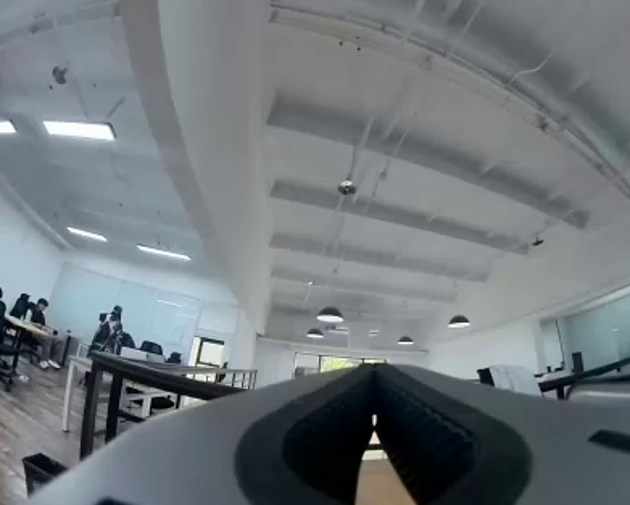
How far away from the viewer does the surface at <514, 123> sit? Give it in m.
~1.934 meters
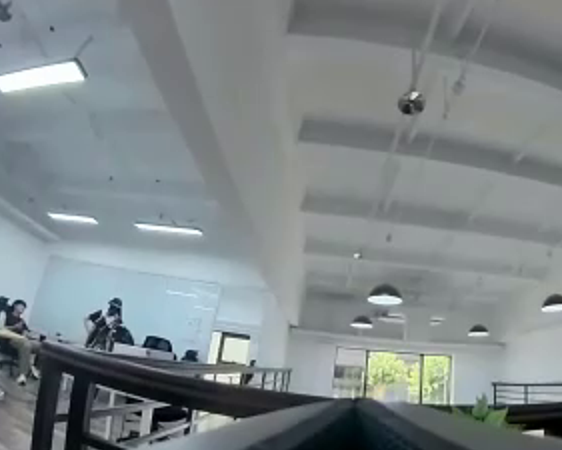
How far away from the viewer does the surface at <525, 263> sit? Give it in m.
~4.740 meters
